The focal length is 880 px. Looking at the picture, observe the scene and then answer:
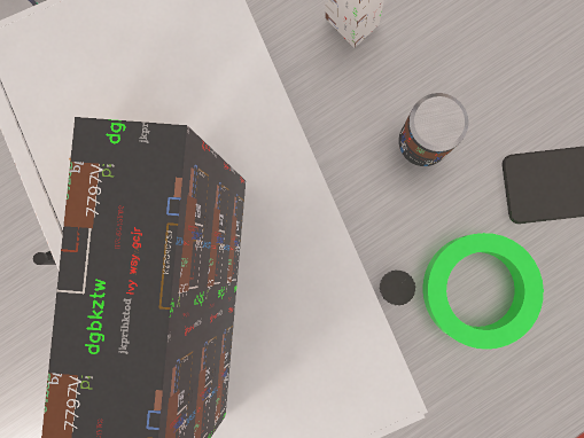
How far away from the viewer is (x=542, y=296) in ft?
2.791

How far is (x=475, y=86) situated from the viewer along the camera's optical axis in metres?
0.912

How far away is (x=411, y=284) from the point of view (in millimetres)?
882

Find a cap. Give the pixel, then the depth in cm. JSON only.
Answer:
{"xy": [397, 287], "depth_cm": 88.3}

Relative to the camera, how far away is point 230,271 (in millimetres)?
626

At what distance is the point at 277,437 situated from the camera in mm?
674

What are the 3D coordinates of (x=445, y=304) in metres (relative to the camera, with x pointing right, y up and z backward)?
(0.149, -0.083, -0.855)

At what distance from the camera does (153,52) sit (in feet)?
2.272

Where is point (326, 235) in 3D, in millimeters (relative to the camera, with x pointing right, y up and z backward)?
(27, -13, -680)

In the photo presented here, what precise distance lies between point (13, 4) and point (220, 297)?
0.409 metres

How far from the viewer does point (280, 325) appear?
0.678 m

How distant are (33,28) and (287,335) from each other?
314 millimetres

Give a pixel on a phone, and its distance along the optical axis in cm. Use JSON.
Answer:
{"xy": [577, 181], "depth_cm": 89.4}

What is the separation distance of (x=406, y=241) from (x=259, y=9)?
28.9 centimetres

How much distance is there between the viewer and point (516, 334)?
2.789 feet
